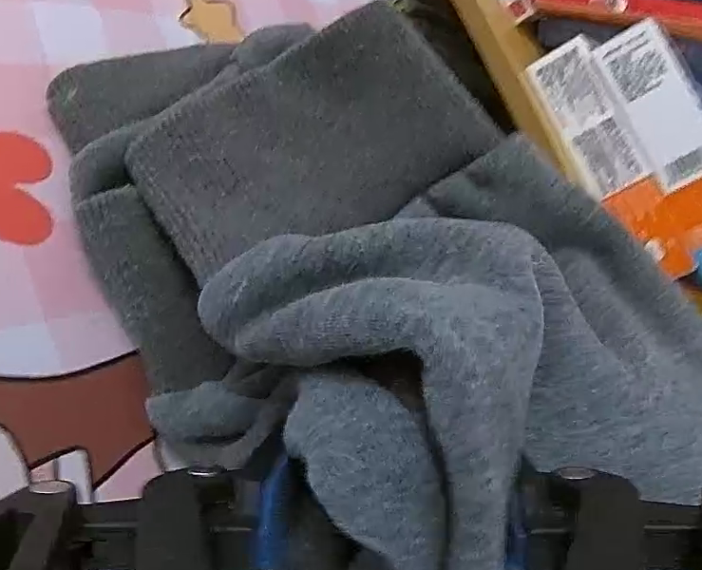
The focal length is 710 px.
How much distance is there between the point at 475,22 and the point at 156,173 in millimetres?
275

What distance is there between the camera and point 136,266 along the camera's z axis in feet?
0.557

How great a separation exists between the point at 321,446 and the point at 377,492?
12 mm

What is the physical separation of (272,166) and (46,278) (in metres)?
0.064

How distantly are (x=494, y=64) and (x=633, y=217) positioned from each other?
11.5 cm

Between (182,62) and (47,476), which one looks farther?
(182,62)

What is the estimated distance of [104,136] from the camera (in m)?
0.172

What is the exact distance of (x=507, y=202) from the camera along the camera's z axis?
180 mm

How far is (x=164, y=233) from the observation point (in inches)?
6.73

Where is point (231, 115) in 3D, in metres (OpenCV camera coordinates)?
(-0.030, -0.043, 0.174)

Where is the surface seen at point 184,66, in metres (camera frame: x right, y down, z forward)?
(-0.051, -0.066, 0.205)

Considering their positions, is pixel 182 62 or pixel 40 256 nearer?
pixel 40 256

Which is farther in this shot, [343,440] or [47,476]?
[47,476]

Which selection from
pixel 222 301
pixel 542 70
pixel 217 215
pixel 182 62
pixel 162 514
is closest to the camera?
pixel 162 514

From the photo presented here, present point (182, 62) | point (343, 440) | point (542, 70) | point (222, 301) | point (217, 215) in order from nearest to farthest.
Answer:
point (343, 440) < point (222, 301) < point (217, 215) < point (182, 62) < point (542, 70)

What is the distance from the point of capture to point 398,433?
4.41 inches

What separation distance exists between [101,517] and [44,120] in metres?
0.135

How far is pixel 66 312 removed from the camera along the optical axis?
169 mm

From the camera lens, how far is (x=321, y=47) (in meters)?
0.183

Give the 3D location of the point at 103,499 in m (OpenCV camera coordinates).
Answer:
(-0.059, 0.050, 0.155)

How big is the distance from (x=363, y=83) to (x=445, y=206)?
4.0cm

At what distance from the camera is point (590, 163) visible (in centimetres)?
36.7

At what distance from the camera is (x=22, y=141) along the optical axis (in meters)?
0.177
